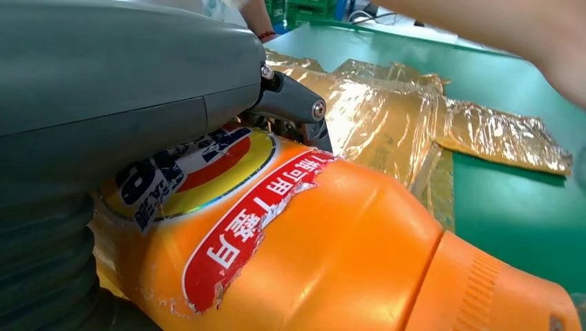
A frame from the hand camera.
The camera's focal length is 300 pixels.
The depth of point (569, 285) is 0.180 metres.
